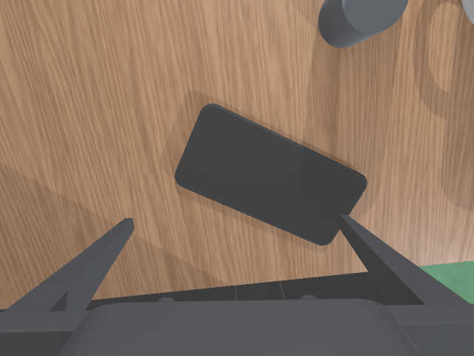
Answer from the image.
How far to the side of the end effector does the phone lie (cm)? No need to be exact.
Right: 3 centimeters
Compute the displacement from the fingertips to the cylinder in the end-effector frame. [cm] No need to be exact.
Right: 7 centimeters, up: 10 centimeters and forward: 6 centimeters
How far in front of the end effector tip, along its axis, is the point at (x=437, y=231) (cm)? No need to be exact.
~9 centimeters
